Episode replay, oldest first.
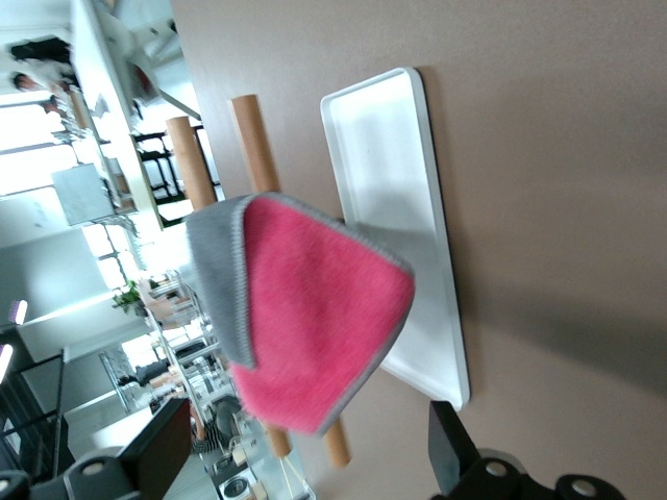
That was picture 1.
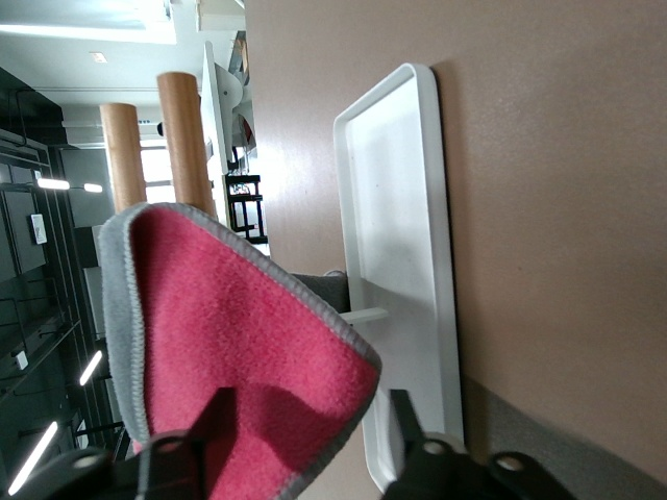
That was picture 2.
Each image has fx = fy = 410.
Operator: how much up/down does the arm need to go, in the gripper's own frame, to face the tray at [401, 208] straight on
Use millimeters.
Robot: 81 millimetres up
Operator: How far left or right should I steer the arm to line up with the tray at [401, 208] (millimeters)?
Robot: 42 millimetres right
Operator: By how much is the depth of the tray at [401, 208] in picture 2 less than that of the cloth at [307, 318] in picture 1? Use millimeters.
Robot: 40 millimetres
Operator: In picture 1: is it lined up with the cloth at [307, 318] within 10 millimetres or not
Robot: no
